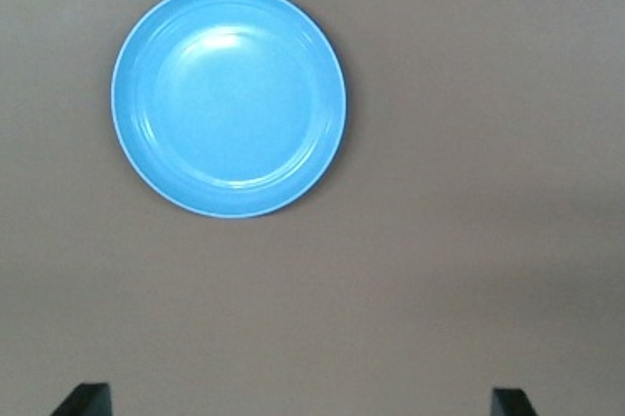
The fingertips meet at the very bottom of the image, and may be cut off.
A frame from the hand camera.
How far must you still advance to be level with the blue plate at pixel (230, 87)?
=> 40.9 centimeters.
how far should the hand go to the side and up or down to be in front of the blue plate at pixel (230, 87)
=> 8.9 centimeters left, 8.4 centimeters up.
